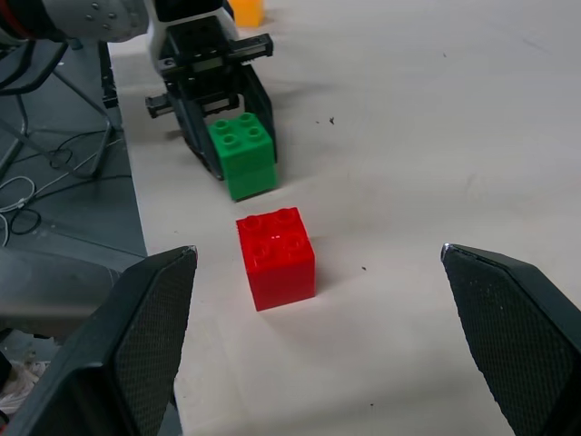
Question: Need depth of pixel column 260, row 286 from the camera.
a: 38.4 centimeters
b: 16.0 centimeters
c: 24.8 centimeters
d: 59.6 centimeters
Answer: b

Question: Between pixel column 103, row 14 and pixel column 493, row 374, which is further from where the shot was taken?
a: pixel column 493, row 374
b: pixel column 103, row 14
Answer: b

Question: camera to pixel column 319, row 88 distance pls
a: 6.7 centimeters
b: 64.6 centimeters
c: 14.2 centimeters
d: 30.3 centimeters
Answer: d

